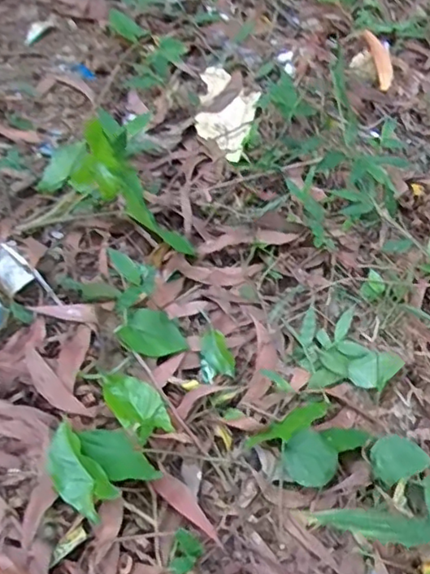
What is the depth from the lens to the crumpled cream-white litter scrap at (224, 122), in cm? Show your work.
Edges: (207, 67), (236, 162)
Physical size parallel to the image plane ≈ 16.4 cm
Size in pixels = √((236 - 207)² + (162 - 67)²) = 99 px
Focal length ≈ 600 px
Depth = focal length · physical size / size in pixels = 600 · 16.4 / 99 = 99.4 cm
